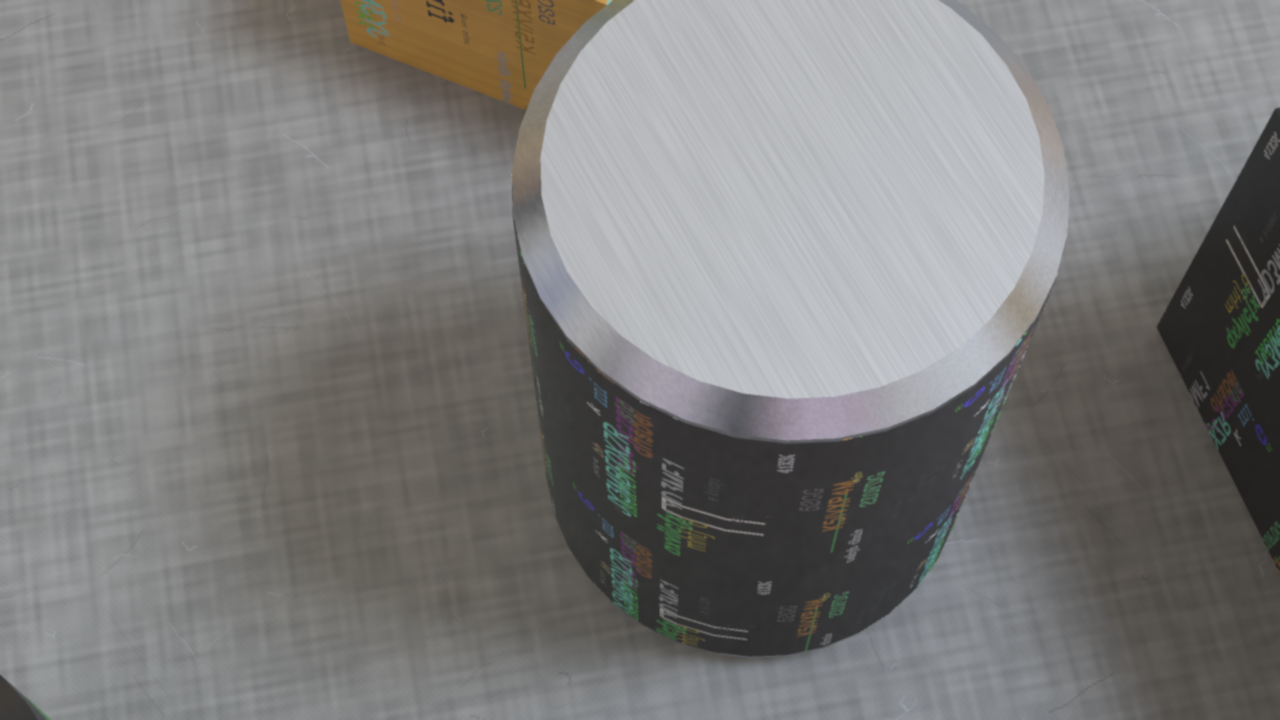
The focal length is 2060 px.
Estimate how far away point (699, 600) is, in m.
0.328
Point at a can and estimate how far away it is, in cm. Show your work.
Pixel: (777, 300)
Endpoints: (527, 329), (1035, 329)
Size in the image = 1035 − 527 = 508 px
Actual size ≈ 6.9 cm
Depth = focal length × actual size ÷ size in the image = 2060 × 6.9 ÷ 508 = 28.0 cm
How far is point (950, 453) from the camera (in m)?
0.285
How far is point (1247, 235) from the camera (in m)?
0.331
